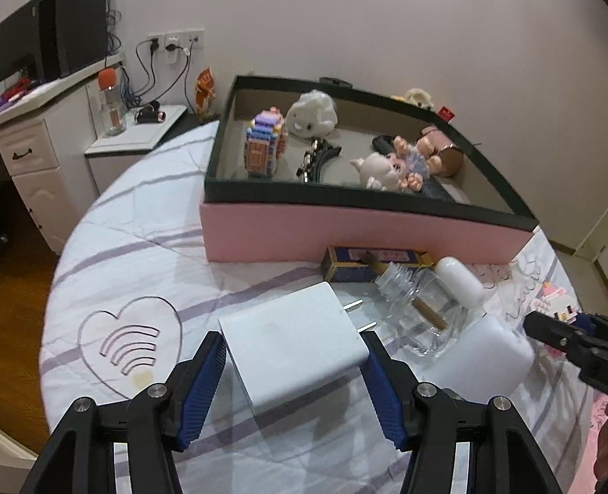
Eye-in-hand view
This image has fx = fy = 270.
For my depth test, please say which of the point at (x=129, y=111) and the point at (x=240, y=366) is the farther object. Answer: point at (x=129, y=111)
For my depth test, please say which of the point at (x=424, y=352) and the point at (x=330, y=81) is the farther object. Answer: point at (x=330, y=81)
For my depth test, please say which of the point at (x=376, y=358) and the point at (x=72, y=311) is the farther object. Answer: point at (x=72, y=311)
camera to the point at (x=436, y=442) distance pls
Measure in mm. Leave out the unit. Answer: 50
